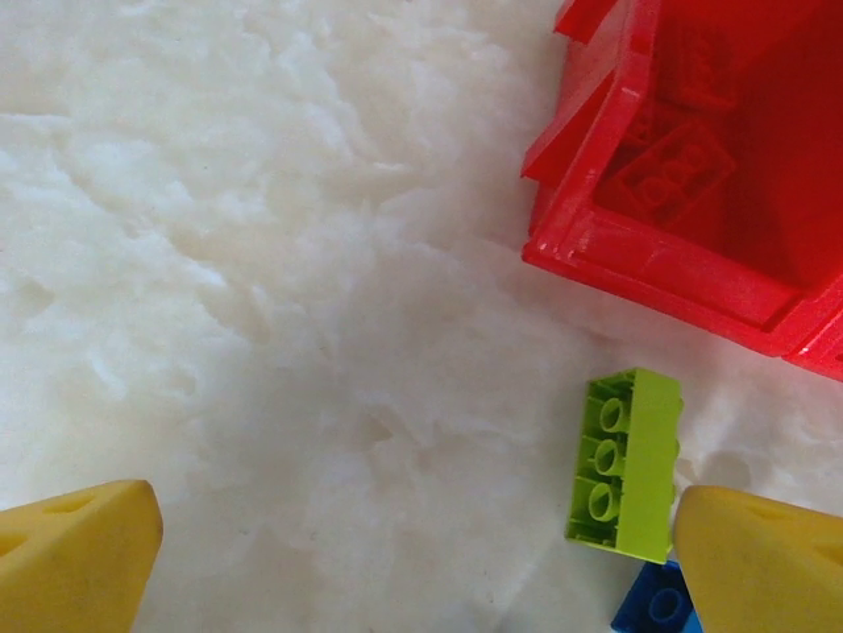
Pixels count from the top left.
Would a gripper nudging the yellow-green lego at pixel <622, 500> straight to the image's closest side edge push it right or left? right
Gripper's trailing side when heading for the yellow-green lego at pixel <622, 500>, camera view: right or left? left
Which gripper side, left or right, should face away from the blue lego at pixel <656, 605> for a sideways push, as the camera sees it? left
